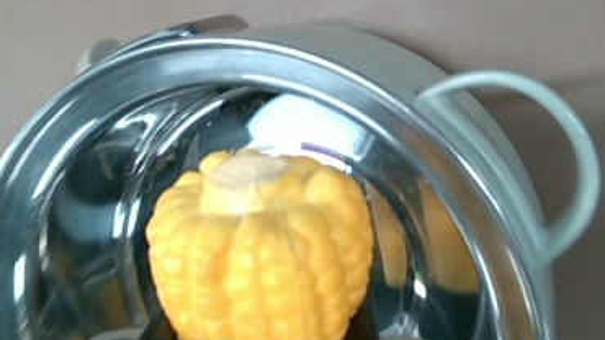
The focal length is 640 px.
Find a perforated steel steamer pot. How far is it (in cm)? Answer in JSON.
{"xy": [58, 272], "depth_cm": 28.5}
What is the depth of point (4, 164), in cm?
25.3
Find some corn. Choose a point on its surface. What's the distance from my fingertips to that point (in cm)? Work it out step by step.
Where the fingertips would meet: at (276, 308), depth ~ 16.4 cm
Corn: at (257, 237), depth ~ 12.0 cm
Ahead = object depth - fingertip depth = 12.0 - 16.4 = -4.4 cm
Right of the fingertips ~ -0.1 cm
Down from the fingertips ~ -2.9 cm
Total distance = sqrt(ahead**2 + right**2 + down**2) = sqrt((-4.4)**2 + (-0.1)**2 + (-2.9)**2) = 5.3 cm
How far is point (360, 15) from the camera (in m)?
0.349
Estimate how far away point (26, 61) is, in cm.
41.1
